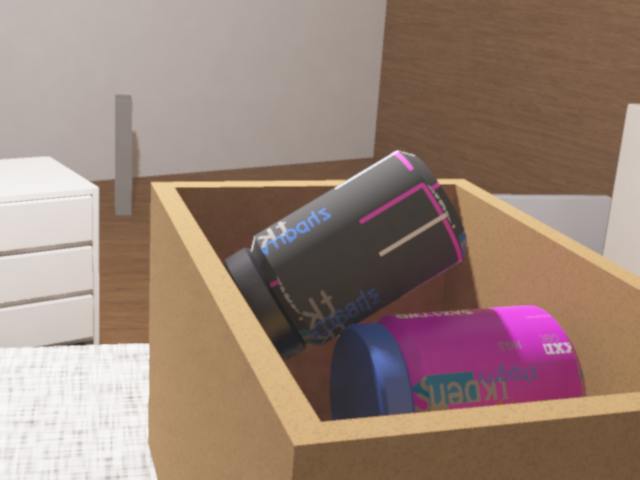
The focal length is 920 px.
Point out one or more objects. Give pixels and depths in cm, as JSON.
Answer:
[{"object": "jar", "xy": [348, 253], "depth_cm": 42.2}]

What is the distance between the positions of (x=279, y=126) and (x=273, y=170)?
0.216 m

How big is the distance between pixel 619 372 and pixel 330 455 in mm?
209

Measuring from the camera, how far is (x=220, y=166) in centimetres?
416.1

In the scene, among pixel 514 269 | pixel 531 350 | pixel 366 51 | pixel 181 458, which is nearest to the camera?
pixel 531 350

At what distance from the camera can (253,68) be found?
4113 mm

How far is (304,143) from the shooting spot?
172.76 inches

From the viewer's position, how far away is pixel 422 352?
40.2 centimetres

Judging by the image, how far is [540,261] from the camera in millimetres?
486

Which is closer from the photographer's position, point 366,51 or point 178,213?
point 178,213

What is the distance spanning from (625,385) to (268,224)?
22.6 cm

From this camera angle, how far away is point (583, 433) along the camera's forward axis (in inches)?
11.49

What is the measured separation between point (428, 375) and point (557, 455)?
109 mm

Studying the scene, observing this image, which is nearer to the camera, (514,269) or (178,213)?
(178,213)

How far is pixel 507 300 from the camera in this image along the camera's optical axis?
1.709ft

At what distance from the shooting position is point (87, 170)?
380.4 centimetres

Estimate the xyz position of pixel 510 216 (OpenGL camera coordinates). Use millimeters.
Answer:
(107, 13, -515)

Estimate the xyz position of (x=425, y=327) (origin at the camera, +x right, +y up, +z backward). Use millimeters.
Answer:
(48, -40, -416)
